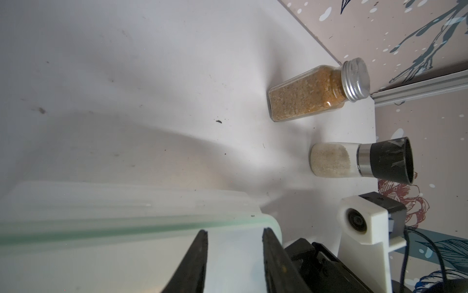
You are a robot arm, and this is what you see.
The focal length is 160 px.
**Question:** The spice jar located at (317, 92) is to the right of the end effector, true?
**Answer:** Yes

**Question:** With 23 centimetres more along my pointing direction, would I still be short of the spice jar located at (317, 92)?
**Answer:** No

